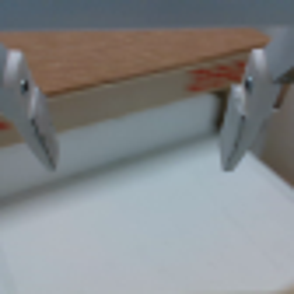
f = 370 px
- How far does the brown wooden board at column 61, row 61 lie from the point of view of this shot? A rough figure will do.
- Close to 35 cm.
